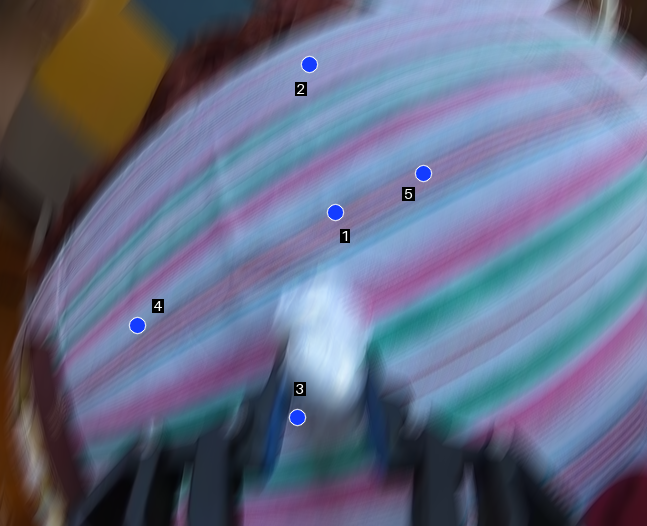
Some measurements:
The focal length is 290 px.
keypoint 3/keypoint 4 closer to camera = keypoint 3
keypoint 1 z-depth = 16.2 centimeters
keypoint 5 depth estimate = 15.1 centimeters
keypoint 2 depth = 23.0 centimeters
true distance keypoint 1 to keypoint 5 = 5.6 centimeters
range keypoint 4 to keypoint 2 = 28.2 centimeters
